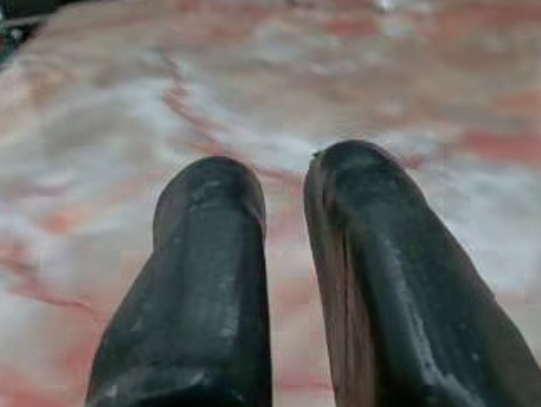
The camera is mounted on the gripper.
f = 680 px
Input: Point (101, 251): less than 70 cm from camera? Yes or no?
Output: yes
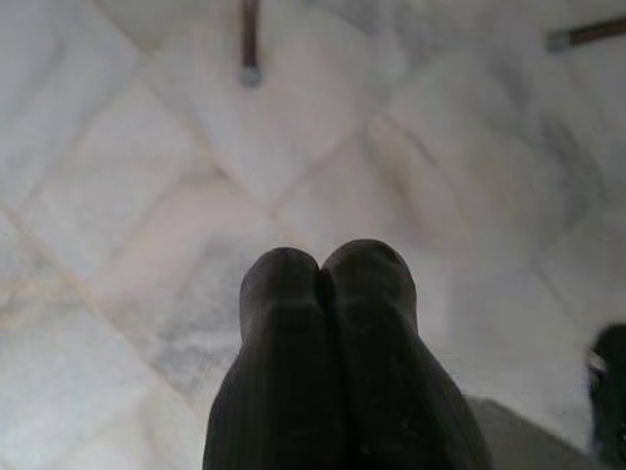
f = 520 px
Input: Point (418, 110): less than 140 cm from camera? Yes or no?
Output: yes
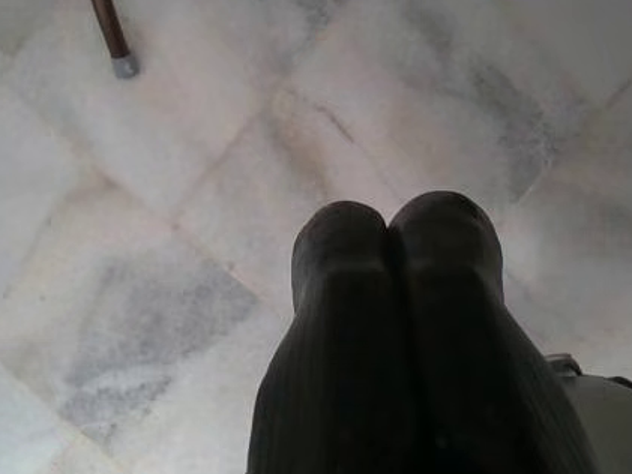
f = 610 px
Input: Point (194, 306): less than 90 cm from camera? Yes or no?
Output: yes
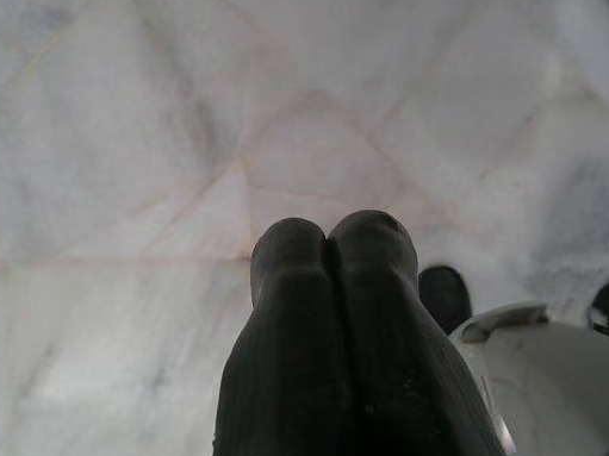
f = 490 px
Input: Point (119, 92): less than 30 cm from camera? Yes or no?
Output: no
